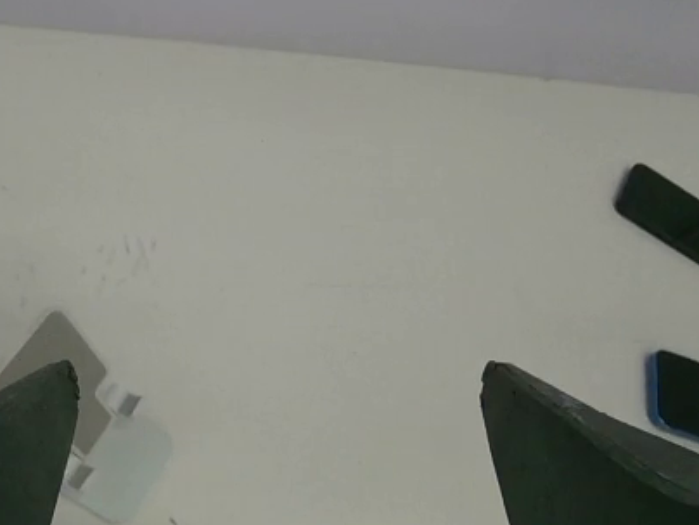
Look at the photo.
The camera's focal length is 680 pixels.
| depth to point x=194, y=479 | 43.4 cm |
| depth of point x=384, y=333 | 53.3 cm |
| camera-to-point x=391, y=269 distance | 56.6 cm |
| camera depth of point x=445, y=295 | 56.9 cm |
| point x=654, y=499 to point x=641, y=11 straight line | 71.3 cm |
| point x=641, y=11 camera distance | 69.5 cm |
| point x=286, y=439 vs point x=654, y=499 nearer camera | point x=654, y=499 |
